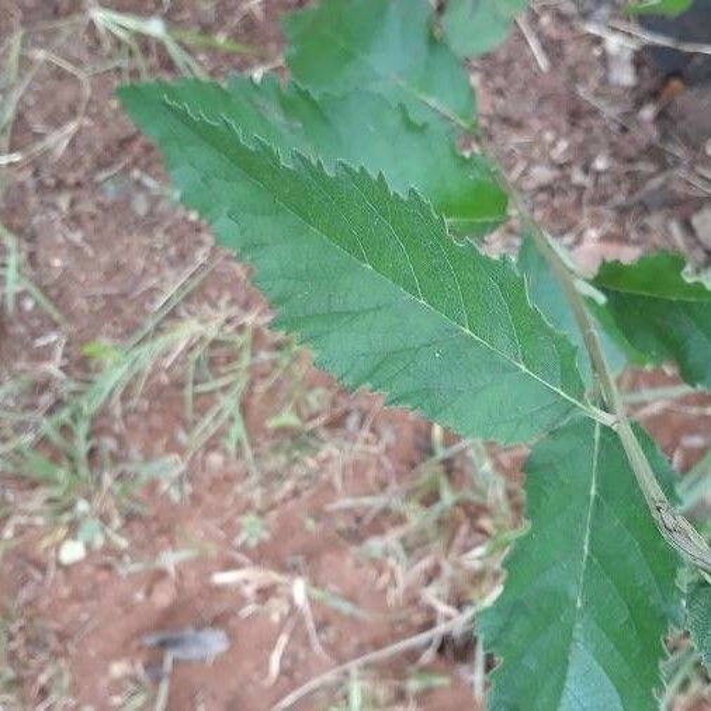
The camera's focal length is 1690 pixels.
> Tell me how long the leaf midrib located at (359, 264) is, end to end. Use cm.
About 9.5 cm
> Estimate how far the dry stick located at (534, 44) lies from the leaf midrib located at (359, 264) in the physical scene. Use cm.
About 28.9 cm
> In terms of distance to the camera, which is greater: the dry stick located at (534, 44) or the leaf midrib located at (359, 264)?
The dry stick
